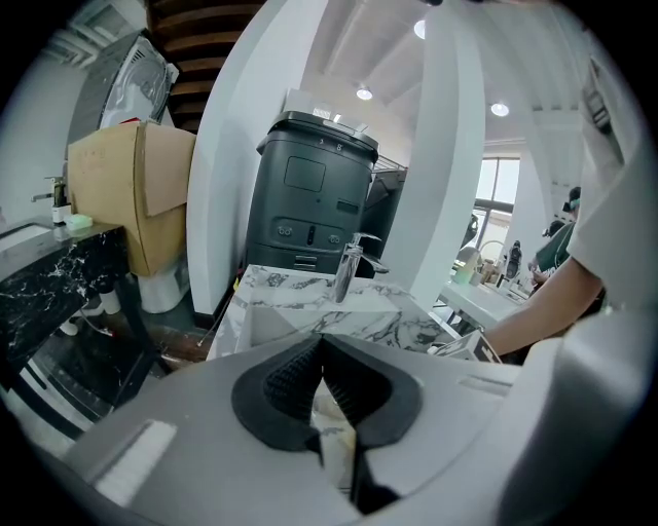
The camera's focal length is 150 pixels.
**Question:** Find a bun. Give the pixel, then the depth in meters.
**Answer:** I don't see any bun in this image.

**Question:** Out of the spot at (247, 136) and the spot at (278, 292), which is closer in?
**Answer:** The spot at (278, 292).

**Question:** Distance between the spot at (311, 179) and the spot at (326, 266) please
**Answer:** 0.409 metres.

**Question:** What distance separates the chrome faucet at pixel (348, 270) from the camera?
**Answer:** 0.343 metres.

